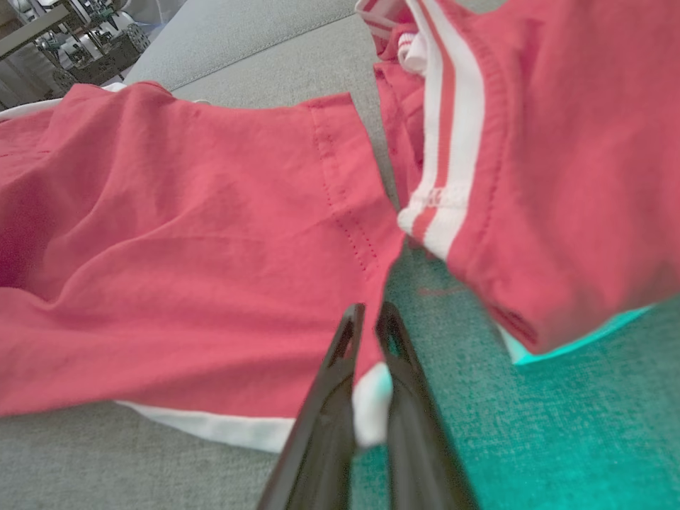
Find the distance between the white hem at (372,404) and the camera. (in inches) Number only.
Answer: 2.7
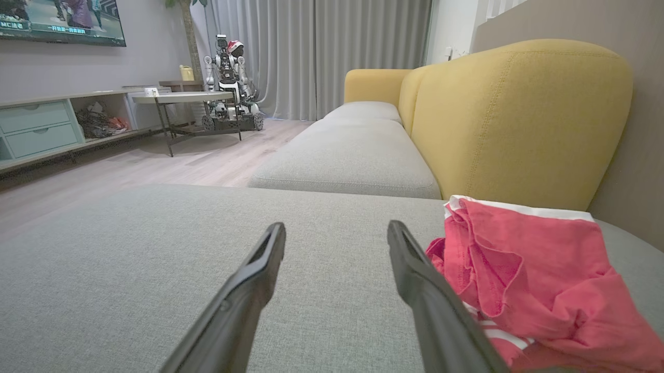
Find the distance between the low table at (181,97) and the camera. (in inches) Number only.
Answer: 78.4
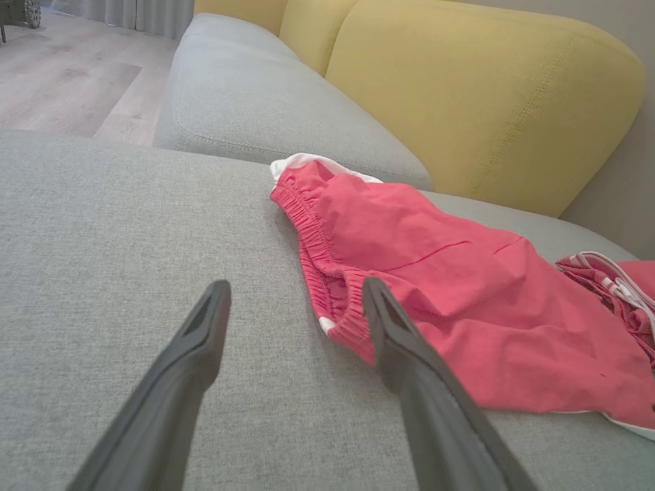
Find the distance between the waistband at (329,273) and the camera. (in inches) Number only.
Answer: 9.1
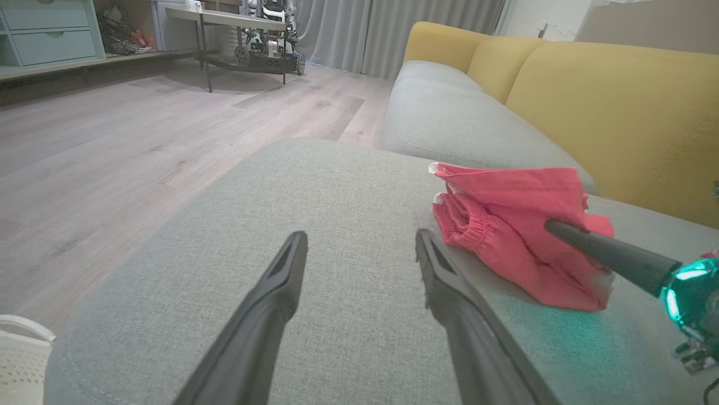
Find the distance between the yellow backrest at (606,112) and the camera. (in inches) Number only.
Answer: 30.6
